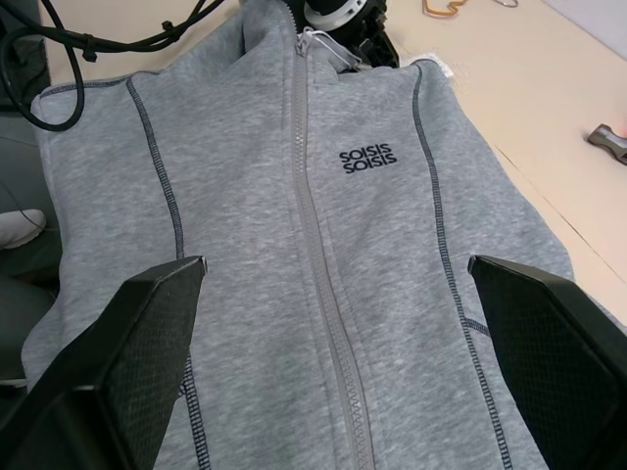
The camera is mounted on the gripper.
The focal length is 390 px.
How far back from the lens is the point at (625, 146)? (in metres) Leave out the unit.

0.414

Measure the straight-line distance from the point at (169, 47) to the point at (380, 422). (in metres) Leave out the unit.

0.385

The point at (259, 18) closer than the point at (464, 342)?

no

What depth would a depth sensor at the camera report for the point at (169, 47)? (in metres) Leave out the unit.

0.385

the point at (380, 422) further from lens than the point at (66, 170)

no

